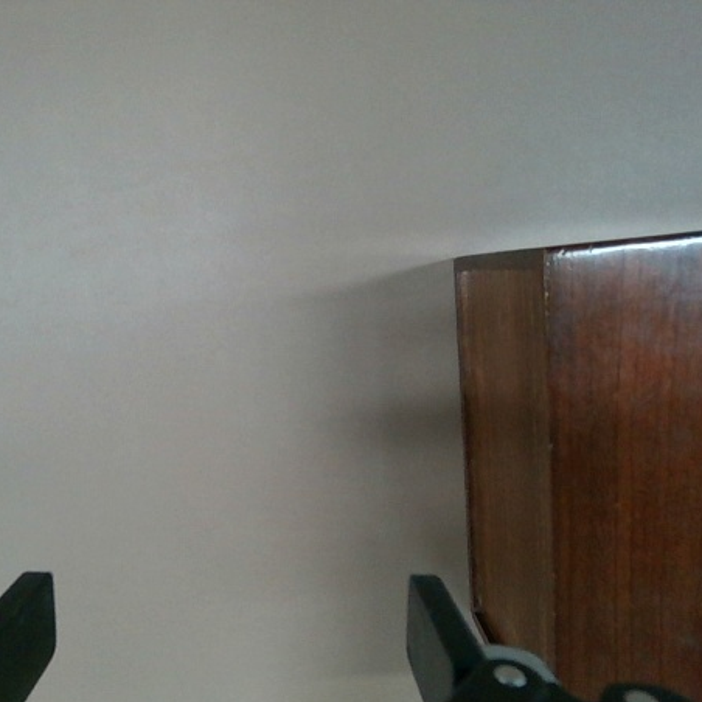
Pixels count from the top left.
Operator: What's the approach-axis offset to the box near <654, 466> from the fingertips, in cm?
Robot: Something like 18.0 cm.
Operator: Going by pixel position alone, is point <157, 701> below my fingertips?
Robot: Yes.
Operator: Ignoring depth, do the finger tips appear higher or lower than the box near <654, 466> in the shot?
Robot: In the shot, the finger tips appear lower than the box near <654, 466>.
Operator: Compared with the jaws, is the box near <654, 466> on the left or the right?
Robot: Right for the box near <654, 466>.
